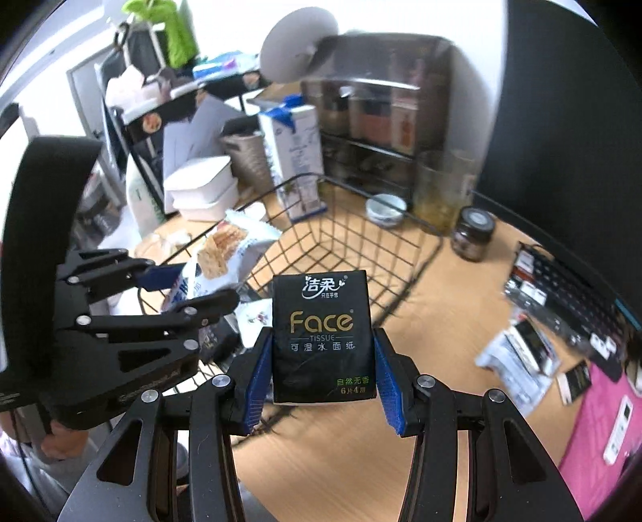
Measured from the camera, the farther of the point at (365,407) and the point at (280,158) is the point at (280,158).
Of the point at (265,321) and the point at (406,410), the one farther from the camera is the point at (265,321).
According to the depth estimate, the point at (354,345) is 10.6 cm from the camera.
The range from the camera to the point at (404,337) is 26.9 cm.
